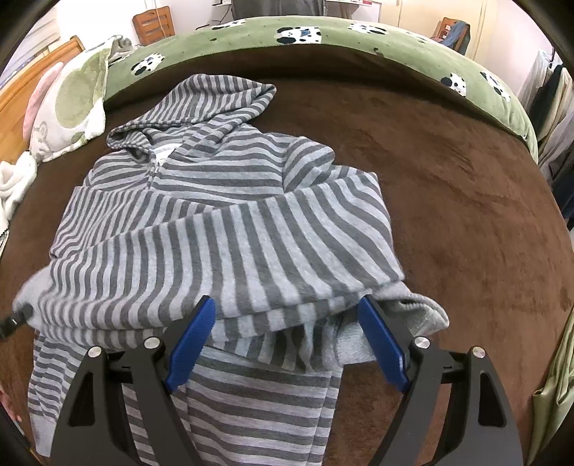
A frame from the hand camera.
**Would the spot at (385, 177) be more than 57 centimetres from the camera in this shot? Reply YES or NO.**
NO

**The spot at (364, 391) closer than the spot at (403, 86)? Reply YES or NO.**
YES

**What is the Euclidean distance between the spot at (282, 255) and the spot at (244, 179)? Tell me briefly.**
roughly 11.8 centimetres

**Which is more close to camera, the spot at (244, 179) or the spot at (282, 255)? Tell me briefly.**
That's the spot at (282, 255).

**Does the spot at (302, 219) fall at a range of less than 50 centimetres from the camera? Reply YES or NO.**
YES

